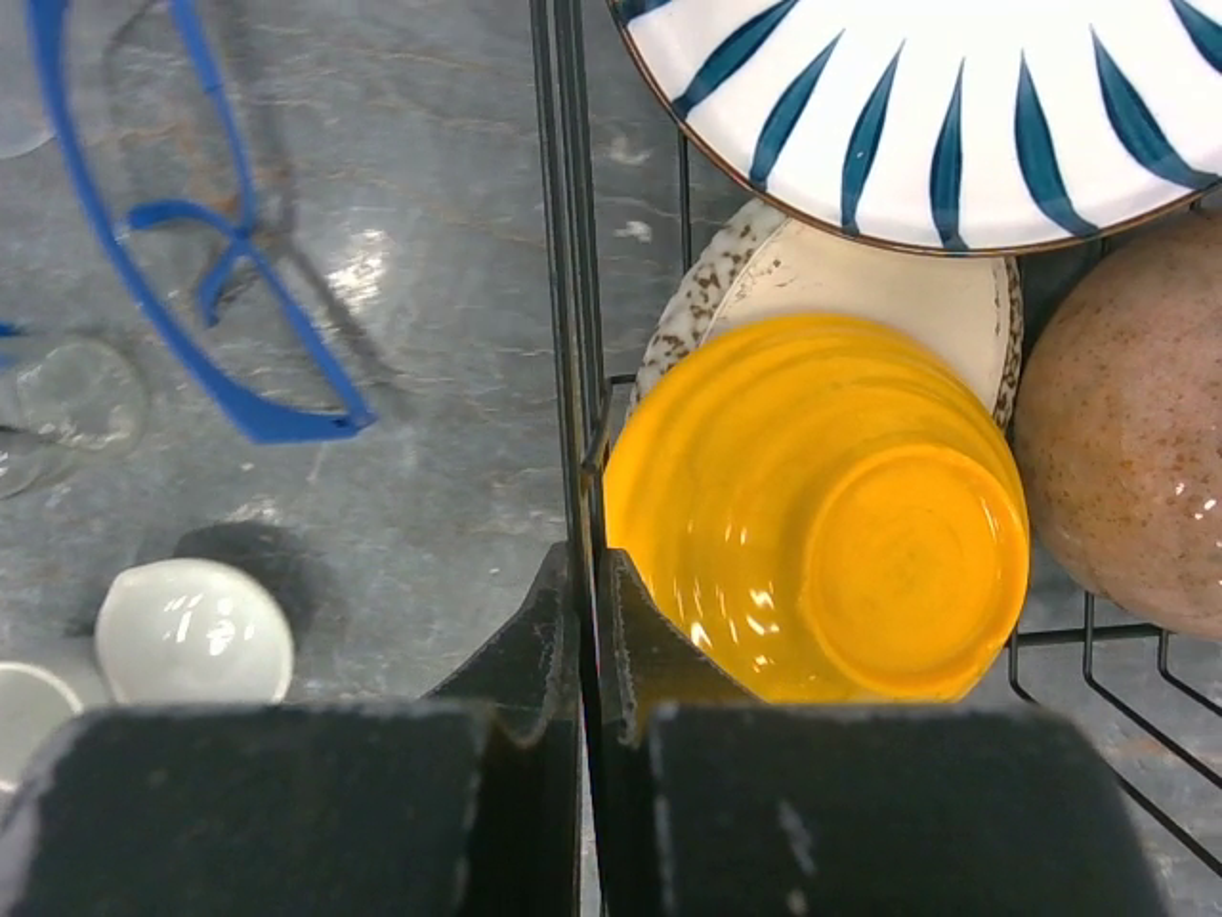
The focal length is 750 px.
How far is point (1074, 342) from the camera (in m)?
0.207
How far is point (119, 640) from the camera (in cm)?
24.7
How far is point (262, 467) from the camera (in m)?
0.256
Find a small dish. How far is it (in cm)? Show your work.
Position in the image: (193, 631)
Opposite edges: (96, 630), (289, 630)
Apparent size = 289 − 96 = 193 px
Physical size ≈ 6.5 cm
Distance from the camera = focal length × physical size / apparent size = 750 × 6.5 / 193 = 25.3 cm
